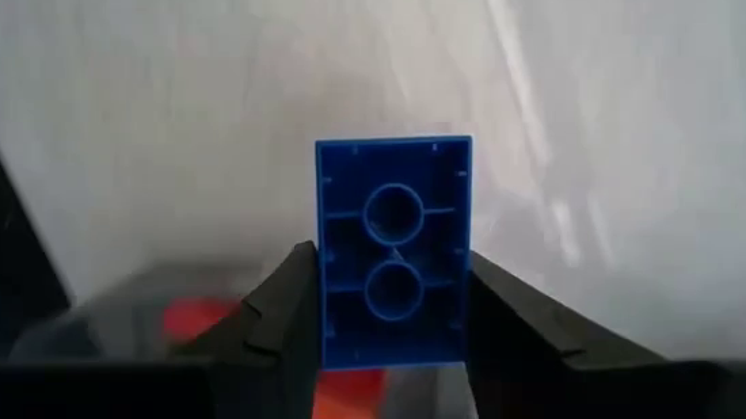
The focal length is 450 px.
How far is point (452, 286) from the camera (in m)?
0.096
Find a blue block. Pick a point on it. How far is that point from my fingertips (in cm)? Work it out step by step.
Where the fingertips would meet: at (388, 266), depth ≈ 10.9 cm
Blue block: at (392, 252), depth ≈ 9.5 cm
Ahead = object depth - fingertip depth = 9.5 - 10.9 = -1.4 cm
Right of the fingertips ≈ 0.0 cm
Down from the fingertips ≈ -0.5 cm
Distance = √(ahead² + right² + down²) = √((-1.4)² + 0.0² + (-0.5)²) = 1.5 cm
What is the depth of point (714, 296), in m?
0.249
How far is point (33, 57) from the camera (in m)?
0.231
